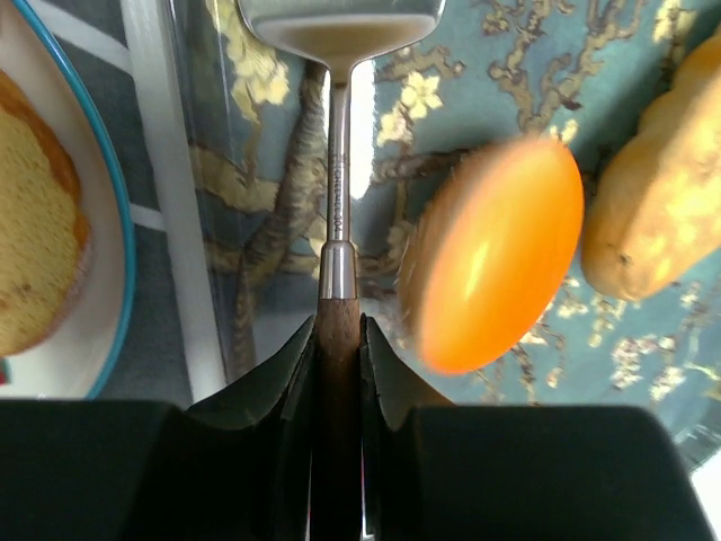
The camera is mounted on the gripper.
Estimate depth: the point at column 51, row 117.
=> About 4.4 inches
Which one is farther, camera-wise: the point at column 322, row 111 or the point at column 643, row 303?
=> The point at column 643, row 303
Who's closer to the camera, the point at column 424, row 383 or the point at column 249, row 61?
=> The point at column 424, row 383
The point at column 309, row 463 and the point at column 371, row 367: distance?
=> About 1.1 inches
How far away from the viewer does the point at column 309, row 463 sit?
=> About 4.1 inches
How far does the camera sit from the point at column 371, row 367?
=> About 3.9 inches
